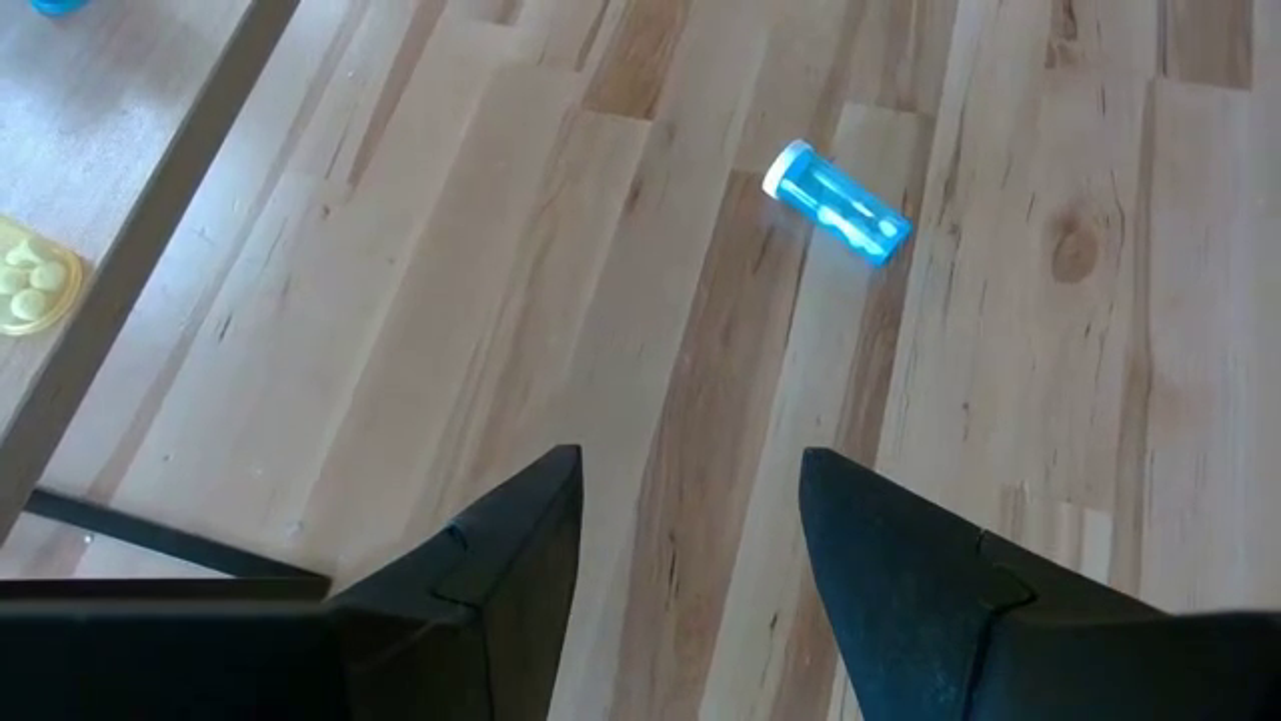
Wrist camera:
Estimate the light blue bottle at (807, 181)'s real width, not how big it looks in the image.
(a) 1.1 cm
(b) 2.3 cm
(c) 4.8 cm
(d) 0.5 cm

b

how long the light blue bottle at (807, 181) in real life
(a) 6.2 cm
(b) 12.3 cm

a

